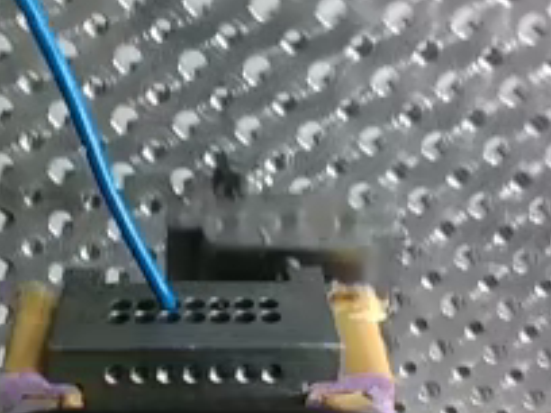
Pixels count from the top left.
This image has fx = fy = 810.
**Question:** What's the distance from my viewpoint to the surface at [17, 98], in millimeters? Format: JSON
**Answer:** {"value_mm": 245}

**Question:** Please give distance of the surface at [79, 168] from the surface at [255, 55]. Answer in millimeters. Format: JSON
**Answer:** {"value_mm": 67}

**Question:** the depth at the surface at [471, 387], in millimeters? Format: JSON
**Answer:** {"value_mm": 316}

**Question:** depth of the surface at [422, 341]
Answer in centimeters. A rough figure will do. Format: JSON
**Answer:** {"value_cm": 30}

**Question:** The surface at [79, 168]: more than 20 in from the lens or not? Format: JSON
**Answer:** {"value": false}

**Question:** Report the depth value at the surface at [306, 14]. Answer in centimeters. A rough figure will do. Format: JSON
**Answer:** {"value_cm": 24}

